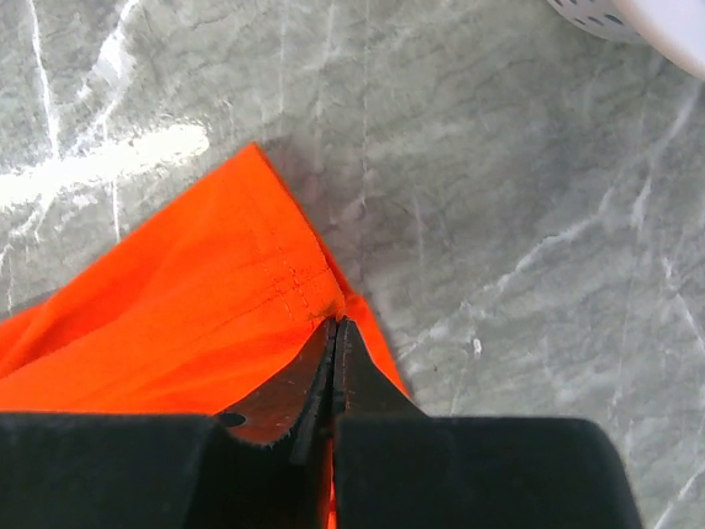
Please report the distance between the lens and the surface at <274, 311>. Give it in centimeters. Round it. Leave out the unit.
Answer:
19
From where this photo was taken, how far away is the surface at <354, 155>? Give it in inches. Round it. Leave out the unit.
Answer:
8
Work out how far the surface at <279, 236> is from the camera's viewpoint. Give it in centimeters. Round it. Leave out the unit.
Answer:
19
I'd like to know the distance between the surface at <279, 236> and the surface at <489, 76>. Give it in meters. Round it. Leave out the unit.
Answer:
0.10
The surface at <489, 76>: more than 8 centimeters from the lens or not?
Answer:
yes
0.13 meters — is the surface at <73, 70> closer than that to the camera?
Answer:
no
